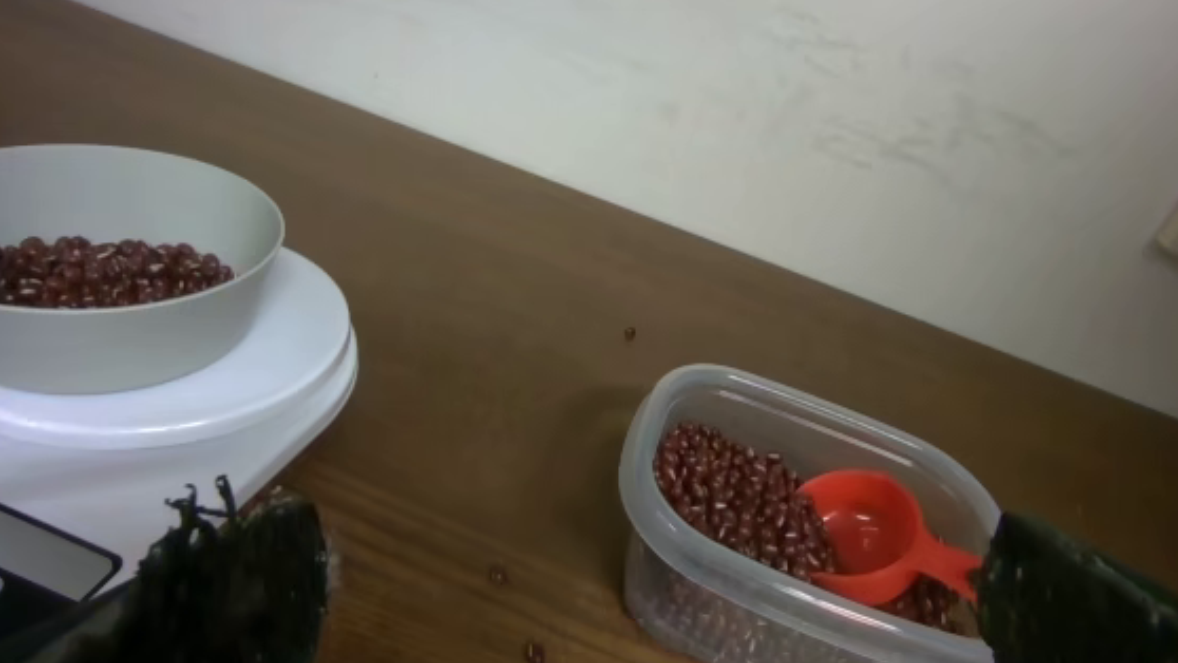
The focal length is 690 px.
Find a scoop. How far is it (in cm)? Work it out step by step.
Position in the image: (887, 550)
Edges: (887, 475), (893, 598)
Span in pixels = √((893 − 887)² + (598 − 475)²) = 123 px
True span ≈ 5.4 cm
Distance = focal length × true span / span in pixels = 690 × 5.4 / 123 = 30.3 cm
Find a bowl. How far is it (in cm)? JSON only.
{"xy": [74, 191], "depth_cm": 28.7}
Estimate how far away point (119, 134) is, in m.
0.466
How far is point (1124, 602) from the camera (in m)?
0.068
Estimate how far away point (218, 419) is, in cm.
25.5
